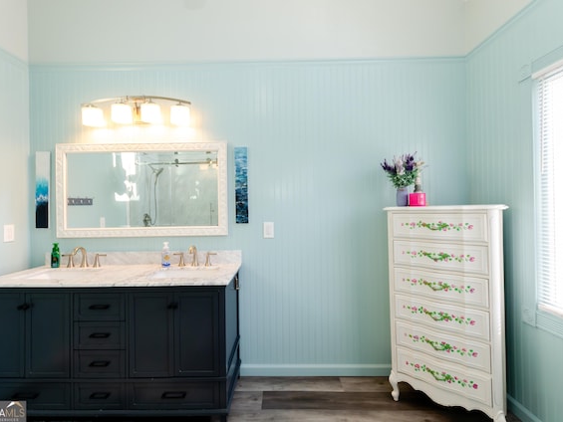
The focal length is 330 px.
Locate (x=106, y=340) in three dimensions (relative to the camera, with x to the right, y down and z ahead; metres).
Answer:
(-1.09, 0.81, 2.04)

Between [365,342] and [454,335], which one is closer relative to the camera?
[454,335]

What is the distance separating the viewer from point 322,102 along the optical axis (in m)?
2.67

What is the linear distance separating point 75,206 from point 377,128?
253 centimetres

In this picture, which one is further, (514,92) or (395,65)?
(395,65)

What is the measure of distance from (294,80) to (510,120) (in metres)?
1.57

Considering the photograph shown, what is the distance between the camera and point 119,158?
2652 mm

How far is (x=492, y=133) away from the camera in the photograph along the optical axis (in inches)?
91.6

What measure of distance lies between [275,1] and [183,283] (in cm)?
230

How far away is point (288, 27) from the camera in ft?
8.73

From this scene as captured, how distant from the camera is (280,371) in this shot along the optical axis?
265cm

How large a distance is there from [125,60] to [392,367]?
317cm

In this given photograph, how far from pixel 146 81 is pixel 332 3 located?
163 cm

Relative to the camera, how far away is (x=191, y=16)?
2.66 meters

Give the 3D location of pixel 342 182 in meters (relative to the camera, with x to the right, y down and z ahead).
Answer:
(0.49, -0.23, 2.66)

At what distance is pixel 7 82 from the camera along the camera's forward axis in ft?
8.15

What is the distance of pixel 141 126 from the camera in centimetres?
268

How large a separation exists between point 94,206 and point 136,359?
130 cm

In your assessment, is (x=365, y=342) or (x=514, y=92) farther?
(x=365, y=342)

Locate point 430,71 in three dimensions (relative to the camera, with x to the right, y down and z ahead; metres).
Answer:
(1.21, -1.13, 2.65)

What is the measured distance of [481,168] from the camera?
8.04 ft
